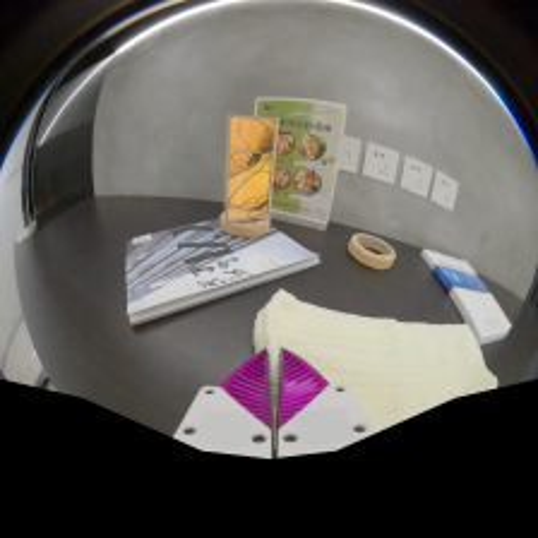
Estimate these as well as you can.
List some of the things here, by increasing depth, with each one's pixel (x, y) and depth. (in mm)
- pale yellow towel: [397, 371], 174 mm
- white book: [174, 270], 290 mm
- masking tape roll: [363, 248], 365 mm
- green menu sign: [311, 133], 387 mm
- white wall socket: [416, 178], 396 mm
- white wall socket: [380, 164], 414 mm
- white wall socket: [349, 154], 428 mm

